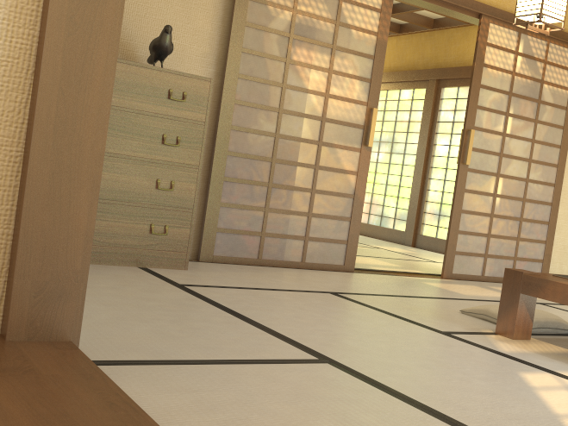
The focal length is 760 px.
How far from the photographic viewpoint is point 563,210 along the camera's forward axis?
7.28m

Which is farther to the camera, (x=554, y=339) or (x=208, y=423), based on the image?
(x=554, y=339)

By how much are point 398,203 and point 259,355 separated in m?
7.89

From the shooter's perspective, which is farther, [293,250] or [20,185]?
[293,250]

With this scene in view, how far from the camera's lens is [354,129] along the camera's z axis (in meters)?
5.86

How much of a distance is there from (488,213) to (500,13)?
1735mm

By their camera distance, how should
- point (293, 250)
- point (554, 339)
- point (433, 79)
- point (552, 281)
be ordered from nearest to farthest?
1. point (552, 281)
2. point (554, 339)
3. point (293, 250)
4. point (433, 79)

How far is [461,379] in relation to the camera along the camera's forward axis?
2809 mm

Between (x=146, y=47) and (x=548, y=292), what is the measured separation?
3005 millimetres

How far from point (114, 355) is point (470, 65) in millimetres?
7875

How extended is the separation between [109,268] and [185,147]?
863 mm

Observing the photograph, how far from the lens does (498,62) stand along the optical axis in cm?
652

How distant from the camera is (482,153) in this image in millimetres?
6535

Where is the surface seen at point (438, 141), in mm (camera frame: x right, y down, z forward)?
(2012, -928, 9871)

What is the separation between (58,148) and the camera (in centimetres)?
202

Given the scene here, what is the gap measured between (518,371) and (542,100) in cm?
433

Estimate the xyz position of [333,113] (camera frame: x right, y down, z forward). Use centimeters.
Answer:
(37, -75, 574)

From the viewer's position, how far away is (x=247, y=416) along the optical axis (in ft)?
6.78

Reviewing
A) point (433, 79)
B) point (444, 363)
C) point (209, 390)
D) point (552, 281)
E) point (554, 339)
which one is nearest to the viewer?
point (209, 390)

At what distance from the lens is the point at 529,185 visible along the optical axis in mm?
6869

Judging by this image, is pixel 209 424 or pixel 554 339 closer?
pixel 209 424

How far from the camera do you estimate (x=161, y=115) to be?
458cm

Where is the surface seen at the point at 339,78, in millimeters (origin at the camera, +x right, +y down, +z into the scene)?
(416, -1009, 5737)
